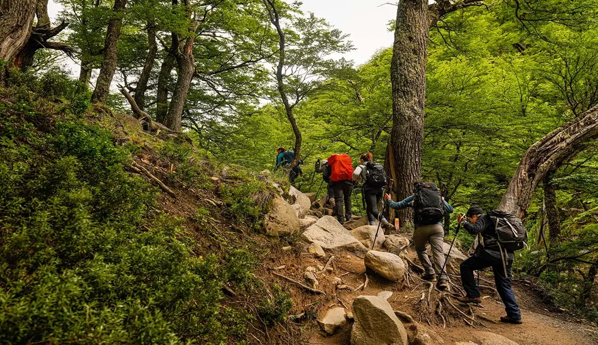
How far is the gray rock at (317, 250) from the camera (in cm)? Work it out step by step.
Opposite edges: (309, 245), (325, 255)
Real size ≈ 34.0 cm
Size in the image = √((325 − 309)² + (255 − 245)²) = 19 px
Focal length ≈ 280 px
Distance from the camera = focal length × real size / size in the image = 280 × 34.0 / 19 = 501.1 cm
